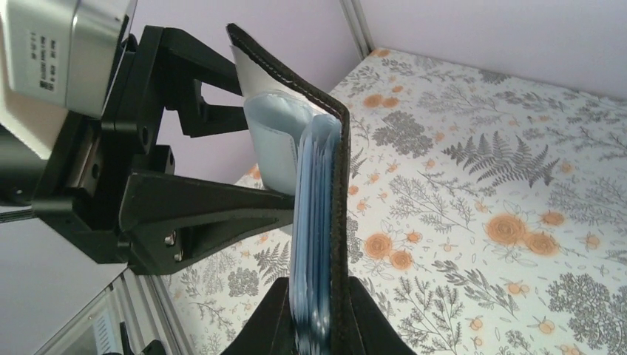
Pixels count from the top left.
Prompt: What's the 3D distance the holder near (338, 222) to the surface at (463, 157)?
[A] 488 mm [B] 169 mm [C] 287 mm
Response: [A] 488 mm

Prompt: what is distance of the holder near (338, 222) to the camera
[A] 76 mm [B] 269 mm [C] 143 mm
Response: [A] 76 mm

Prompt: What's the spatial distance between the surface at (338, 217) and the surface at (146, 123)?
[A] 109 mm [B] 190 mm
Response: [A] 109 mm

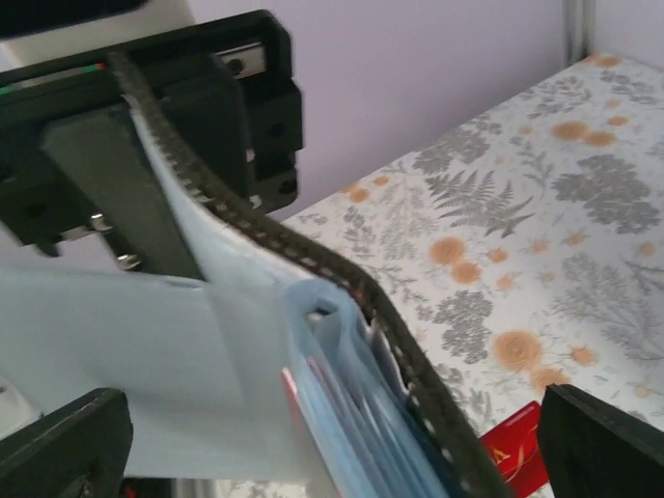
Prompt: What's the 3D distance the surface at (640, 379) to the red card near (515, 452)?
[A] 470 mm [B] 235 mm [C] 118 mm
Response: [C] 118 mm

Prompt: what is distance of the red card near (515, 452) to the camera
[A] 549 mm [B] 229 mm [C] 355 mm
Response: [C] 355 mm

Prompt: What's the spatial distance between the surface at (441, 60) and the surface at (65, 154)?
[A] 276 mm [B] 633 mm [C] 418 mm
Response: [B] 633 mm

